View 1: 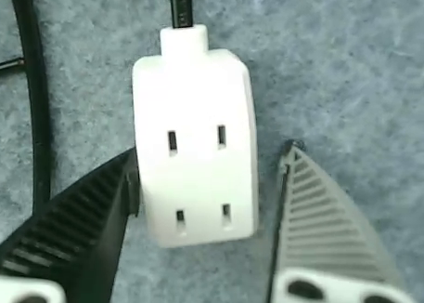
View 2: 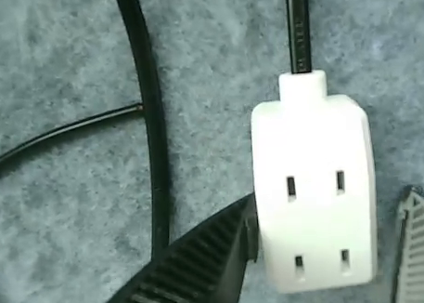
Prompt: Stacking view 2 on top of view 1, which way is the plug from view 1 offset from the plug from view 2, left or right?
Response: left

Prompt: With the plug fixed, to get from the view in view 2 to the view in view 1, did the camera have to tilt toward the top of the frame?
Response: no

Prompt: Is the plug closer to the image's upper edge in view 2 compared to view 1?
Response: no

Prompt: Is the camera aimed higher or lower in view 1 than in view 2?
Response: lower

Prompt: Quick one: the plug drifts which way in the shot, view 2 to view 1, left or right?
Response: left

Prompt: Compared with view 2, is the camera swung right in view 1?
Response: yes

